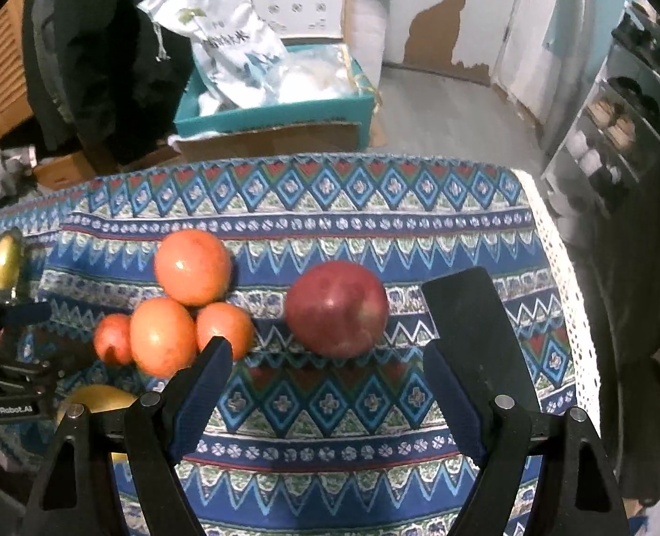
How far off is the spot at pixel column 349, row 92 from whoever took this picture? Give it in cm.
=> About 42 cm.
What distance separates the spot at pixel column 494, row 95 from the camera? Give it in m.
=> About 1.21 m.
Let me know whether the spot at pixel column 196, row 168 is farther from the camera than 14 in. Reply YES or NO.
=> NO.
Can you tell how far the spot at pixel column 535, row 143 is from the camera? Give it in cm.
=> About 101 cm.
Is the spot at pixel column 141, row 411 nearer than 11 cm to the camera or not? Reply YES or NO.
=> YES.
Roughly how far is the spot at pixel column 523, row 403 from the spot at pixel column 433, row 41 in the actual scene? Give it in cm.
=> About 165 cm.
